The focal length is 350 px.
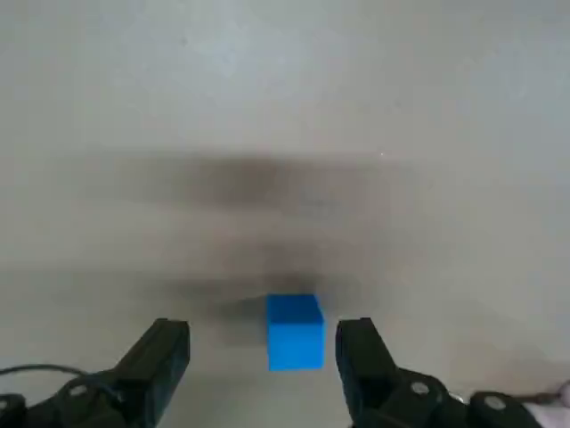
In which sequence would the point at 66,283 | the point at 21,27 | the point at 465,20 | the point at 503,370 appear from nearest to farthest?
the point at 21,27
the point at 465,20
the point at 66,283
the point at 503,370

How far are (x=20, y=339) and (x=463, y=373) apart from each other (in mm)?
331

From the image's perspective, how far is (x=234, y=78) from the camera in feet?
0.640

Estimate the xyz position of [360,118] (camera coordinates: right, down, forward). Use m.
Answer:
(0.044, -0.061, 0.210)

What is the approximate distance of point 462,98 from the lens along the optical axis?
8.37 inches

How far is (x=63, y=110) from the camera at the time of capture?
0.626 ft

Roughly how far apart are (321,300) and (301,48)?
0.536ft

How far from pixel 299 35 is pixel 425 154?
106 millimetres

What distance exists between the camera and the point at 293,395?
0.269m

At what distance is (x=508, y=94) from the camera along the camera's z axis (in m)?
0.215

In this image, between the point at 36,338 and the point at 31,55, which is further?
the point at 36,338

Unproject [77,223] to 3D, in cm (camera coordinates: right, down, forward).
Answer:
(-13.0, 0.3, 21.0)

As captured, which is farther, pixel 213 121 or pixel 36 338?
pixel 36 338

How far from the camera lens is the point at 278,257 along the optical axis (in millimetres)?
232

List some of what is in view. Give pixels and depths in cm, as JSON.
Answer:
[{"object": "blue block", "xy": [296, 333], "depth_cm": 20.8}]

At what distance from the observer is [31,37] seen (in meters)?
0.179

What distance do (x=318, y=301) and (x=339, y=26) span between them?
0.176 m

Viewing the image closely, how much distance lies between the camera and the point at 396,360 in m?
0.269
